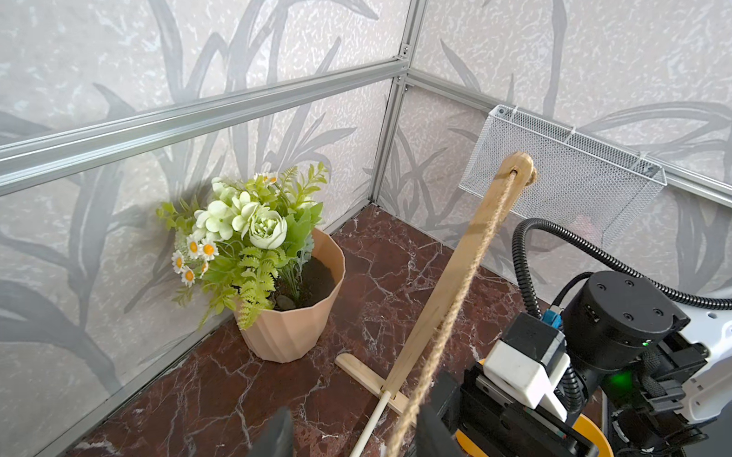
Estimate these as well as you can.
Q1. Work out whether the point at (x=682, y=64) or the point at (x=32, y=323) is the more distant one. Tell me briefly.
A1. The point at (x=682, y=64) is the more distant one.

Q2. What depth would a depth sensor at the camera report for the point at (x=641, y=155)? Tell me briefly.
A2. It's about 674 millimetres away.

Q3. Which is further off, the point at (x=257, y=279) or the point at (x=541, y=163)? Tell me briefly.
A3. The point at (x=541, y=163) is further.

